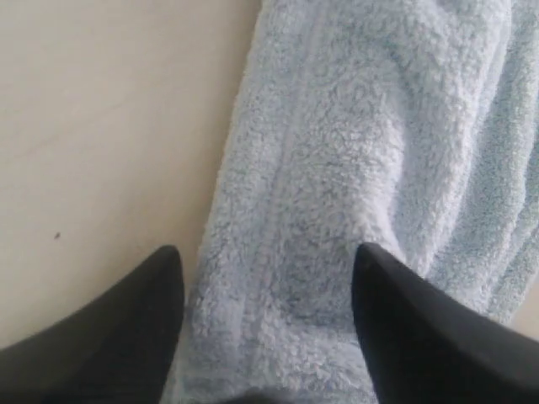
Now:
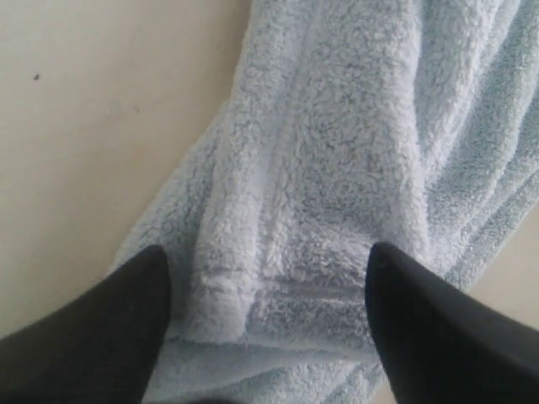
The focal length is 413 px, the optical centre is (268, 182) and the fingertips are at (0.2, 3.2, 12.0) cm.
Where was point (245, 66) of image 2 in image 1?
[226, 171]
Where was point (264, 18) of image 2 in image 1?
[243, 127]
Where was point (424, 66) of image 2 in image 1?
[416, 151]
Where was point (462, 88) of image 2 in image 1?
[457, 167]
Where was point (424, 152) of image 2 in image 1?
[429, 231]
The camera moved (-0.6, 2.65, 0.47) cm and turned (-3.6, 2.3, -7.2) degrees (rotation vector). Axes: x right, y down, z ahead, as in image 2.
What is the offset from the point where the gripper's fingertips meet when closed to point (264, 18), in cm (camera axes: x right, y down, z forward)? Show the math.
Match in image 1: (243, 127)
Lens distortion: small
With the camera's turn undone = (243, 127) rotated by (3.6, -2.3, 7.2) degrees = (235, 96)
Disparity in y = 96 − 18 = 78 px
Pixels from centre = 96 − 182 = -86 px
Depth = (focal length × move down − pixels from centre × move ahead) ÷ disparity = (413 × 2.65 − (-86) × 0.47) ÷ 78 = (1094.45 − (-40.42)) ÷ 78 = 1134.87 ÷ 78 = 14.5 cm
Right of the camera = (x − centre x) × depth ÷ focal length = (264 − 268) × 14.5 ÷ 413 = -0.1 cm
Down from the camera = (y − centre y) × depth ÷ focal length = (18 − 182) × 14.5 ÷ 413 = -5.8 cm
Offset = (right, down, depth) − fingertips = (-0.1, -5.8, 14.5) − (0.2, 3.2, 12.0) = (-0.3, -9.0, 2.5) cm
Would closing now pinch that exact spot? no
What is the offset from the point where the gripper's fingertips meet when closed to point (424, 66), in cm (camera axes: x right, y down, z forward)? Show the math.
Match in image 1: (416, 151)
Lens distortion: small
With the camera's turn undone = (416, 151) rotated by (3.6, -2.3, 7.2) degrees = (403, 143)
Disparity in y = 143 − 66 = 77 px
Pixels from centre = 143 − 182 = -39 px
Depth = (focal length × move down − pixels from centre × move ahead) ÷ disparity = (413 × 2.65 − (-39) × 0.47) ÷ 77 = (1094.45 − (-18.33)) ÷ 77 = 1112.78 ÷ 77 = 14.5 cm
Right of the camera = (x − centre x) × depth ÷ focal length = (424 − 268) × 14.5 ÷ 413 = 5.5 cm
Down from the camera = (y − centre y) × depth ÷ focal length = (66 − 182) × 14.5 ÷ 413 = -4.1 cm
Offset = (right, down, depth) − fingertips = (5.5, -4.1, 14.5) − (0.2, 3.2, 12.0) = (5.3, -7.3, 2.5) cm
Would closing now pinch that exact spot? no
